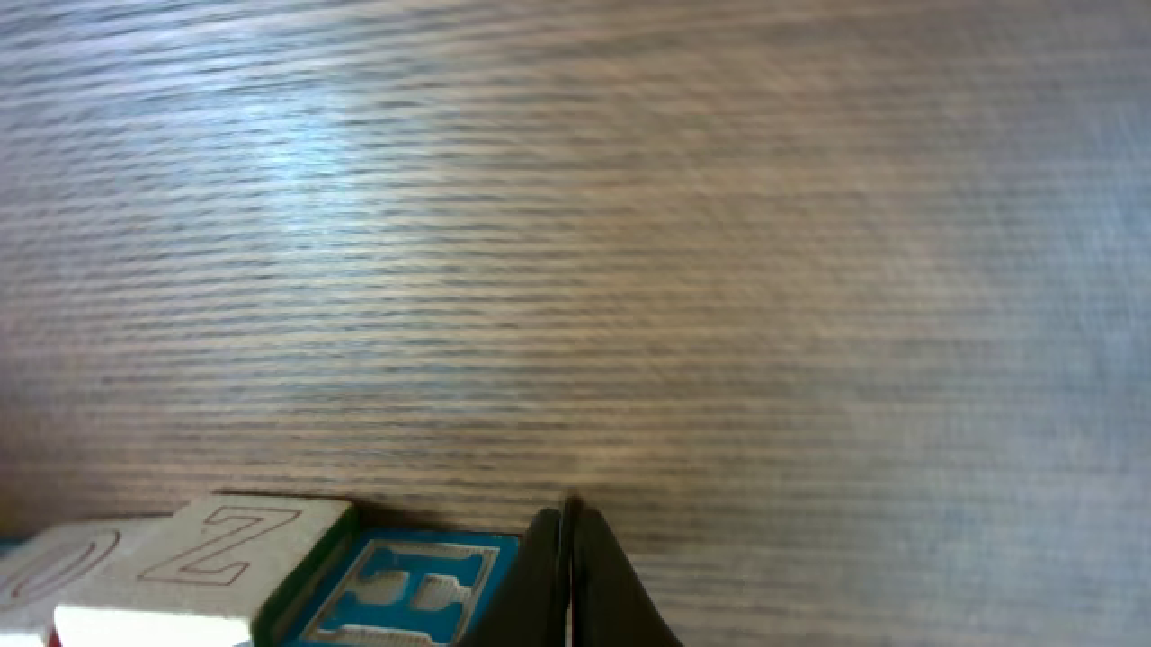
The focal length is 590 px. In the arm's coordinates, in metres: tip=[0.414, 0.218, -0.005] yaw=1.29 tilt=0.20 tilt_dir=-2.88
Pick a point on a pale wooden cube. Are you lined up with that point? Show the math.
Pale wooden cube: pixel (209, 590)
Going straight down, the gripper lands at: (571, 523)
Gap right in the picture ≈ -0.048 m
Gap up in the picture ≈ 0.000 m
Picture right, in the arm's axes = (cos(yaw), sin(yaw)) = (cos(1.29), sin(1.29)) = (0.277, 0.961)
Picture up, in the arm's axes = (-sin(yaw), cos(yaw)) = (-0.961, 0.277)
Move = gap right * picture right + gap up * picture up = -0.048 * (0.277, 0.961) + 0.000 * (-0.961, 0.277) = (-0.013, -0.046) m
Target = tip + move = (0.414, 0.218) + (-0.013, -0.046) = (0.401, 0.172) m
Distance to move = sqrt((-0.013)^2 + (-0.046)^2) = 0.048 m
Lined up (within 0.02 m)? 0.048 >= 0.02, so no
